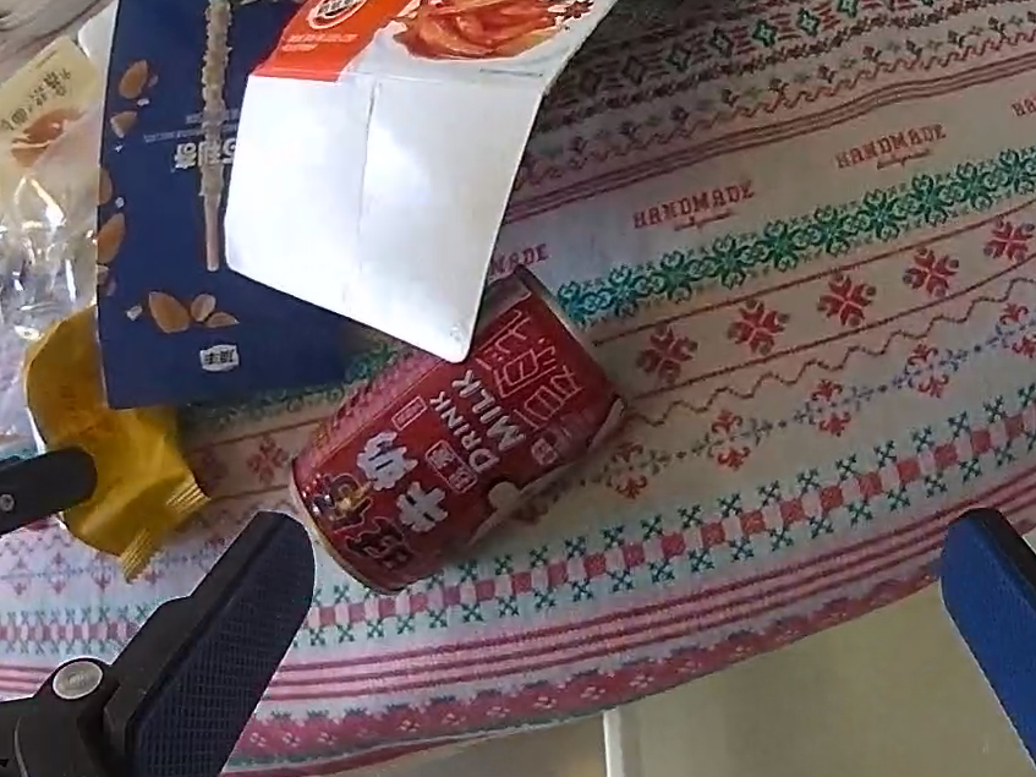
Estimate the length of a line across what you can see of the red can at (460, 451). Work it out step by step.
True size ≈ 4.8 cm
Endpoints: (393, 364), (509, 514)
Apparent size = √((509 - 393)² + (514 - 364)²) = 190 px
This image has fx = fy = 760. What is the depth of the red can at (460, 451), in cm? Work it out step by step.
Depth = focal length × true size / apparent size = 760 × 4.8 / 190 = 19.2 cm
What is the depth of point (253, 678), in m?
0.086
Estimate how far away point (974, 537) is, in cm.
9.9
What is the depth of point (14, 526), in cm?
15.9
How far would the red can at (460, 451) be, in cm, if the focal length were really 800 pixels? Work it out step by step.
Depth = focal length × true size / apparent size = 800 × 4.8 / 190 = 20.2 cm
